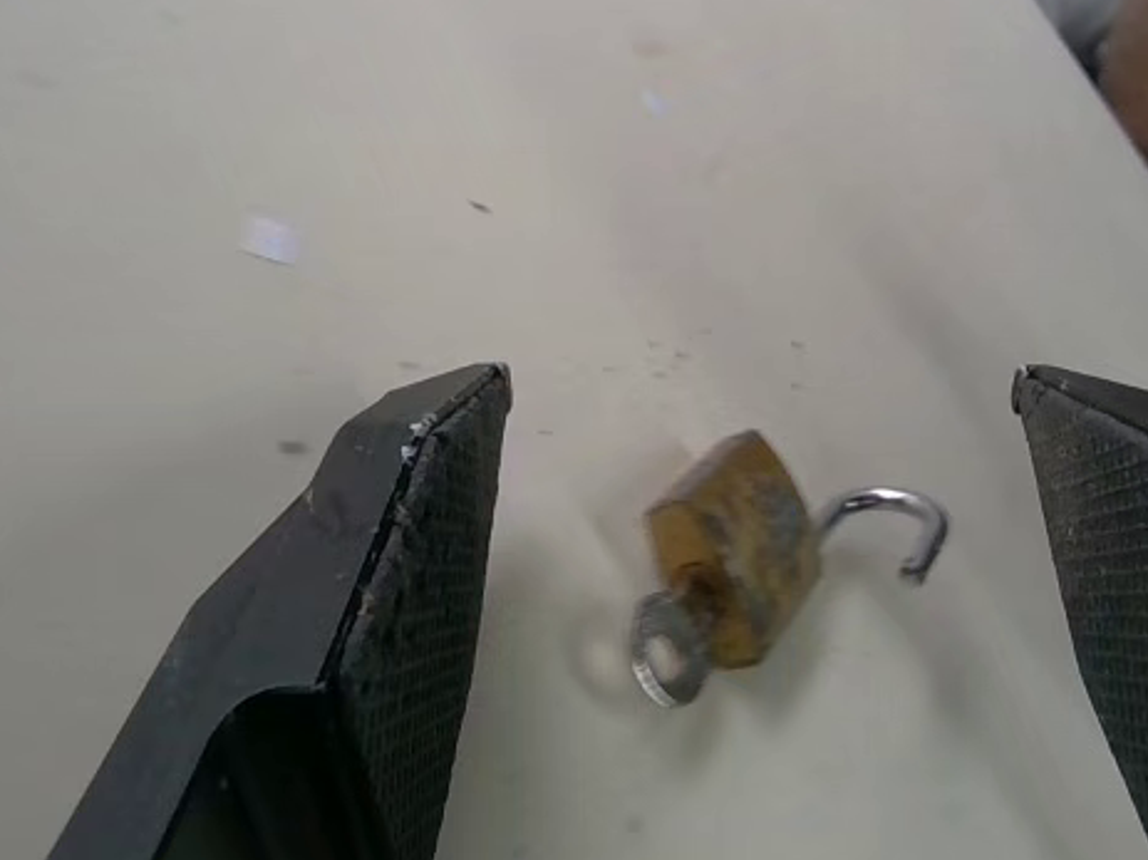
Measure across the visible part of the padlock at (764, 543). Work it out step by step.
Physical size ≈ 2.4 cm
Endpoints: (715, 447), (798, 608)
Size in the image = √((798 − 715)² + (608 − 447)²) = 181 px
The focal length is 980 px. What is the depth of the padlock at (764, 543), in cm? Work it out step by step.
Depth = focal length × physical size ÷ size in the image = 980 × 2.4 ÷ 181 = 13.0 cm
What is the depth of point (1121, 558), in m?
0.079
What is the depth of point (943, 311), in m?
0.238
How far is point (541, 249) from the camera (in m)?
0.146
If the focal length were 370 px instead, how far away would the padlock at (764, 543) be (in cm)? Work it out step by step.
Depth = focal length × physical size ÷ size in the image = 370 × 2.4 ÷ 181 = 4.9 cm
